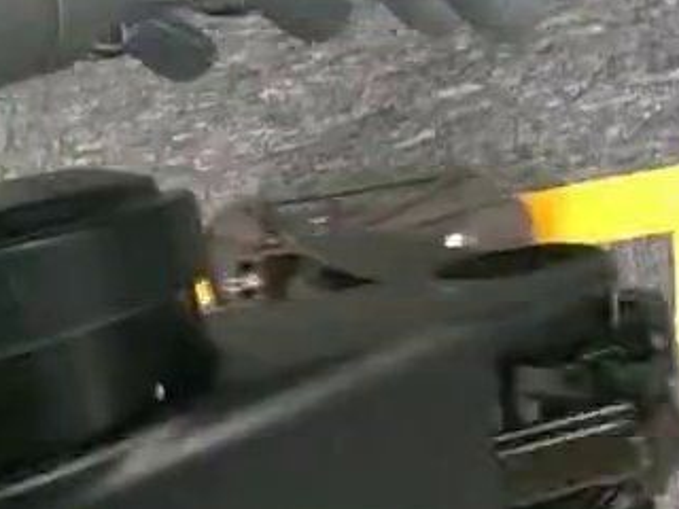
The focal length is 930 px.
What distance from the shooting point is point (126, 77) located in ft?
1.840

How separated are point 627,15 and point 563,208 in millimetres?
102

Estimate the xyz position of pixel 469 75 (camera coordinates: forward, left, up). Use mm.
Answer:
(489, -70, 96)

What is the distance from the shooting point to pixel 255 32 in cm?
52.9

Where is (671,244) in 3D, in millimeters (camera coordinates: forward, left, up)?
(464, -168, 5)

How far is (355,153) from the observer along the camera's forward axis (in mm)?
516

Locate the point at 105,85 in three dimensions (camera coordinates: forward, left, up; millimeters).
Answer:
(566, 144, 104)

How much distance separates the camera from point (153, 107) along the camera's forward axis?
0.556 m

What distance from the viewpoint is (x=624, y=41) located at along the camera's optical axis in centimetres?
46.1

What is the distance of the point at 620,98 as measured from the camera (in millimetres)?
465

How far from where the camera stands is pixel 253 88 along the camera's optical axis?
0.532 metres

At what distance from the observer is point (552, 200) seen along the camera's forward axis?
481 mm

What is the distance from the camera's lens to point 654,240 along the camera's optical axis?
0.467 metres
